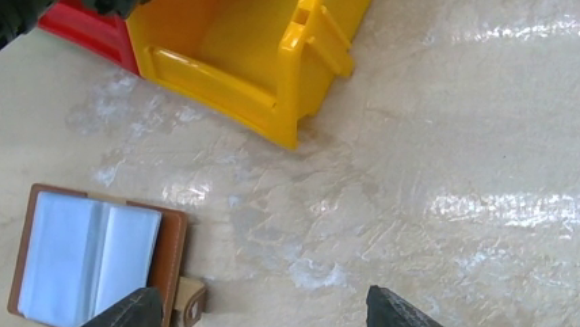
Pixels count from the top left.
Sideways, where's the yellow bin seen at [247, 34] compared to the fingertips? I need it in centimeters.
Left 1.1 centimeters
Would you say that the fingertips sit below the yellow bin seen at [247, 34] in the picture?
Yes
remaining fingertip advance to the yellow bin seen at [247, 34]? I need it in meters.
About 0.238 meters
